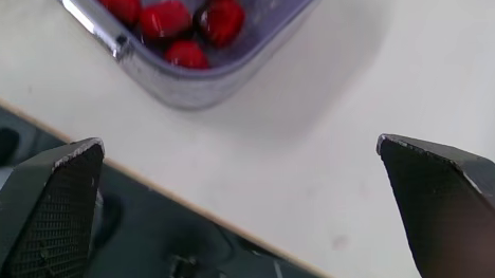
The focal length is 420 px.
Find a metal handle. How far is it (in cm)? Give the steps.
Position in the image: (76, 1)
Edge pixels: (86, 29), (105, 11)
Apparent size = √((105 - 86)² + (29 - 11)²) = 26 px
Actual size ≈ 1.3 cm
Distance = focal length × actual size / apparent size = 420 × 1.3 / 26 = 21.0 cm
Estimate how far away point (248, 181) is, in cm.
26.4
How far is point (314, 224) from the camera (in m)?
0.260
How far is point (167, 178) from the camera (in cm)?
26.1
